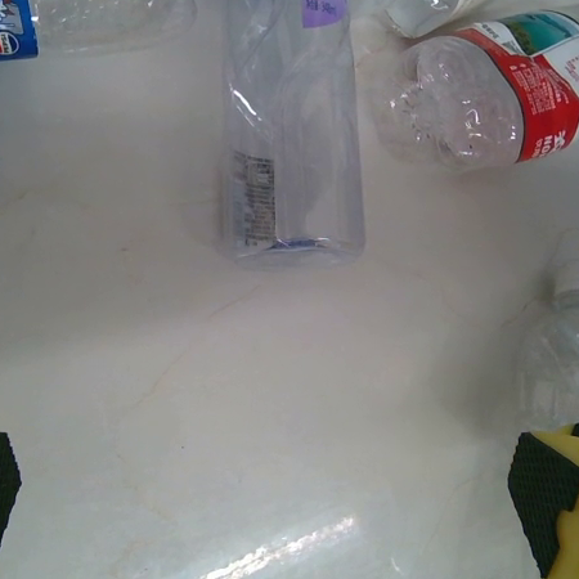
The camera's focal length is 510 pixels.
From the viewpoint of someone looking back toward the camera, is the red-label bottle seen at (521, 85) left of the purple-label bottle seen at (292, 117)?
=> yes
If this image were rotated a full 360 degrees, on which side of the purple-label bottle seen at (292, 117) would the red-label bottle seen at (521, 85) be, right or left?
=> right
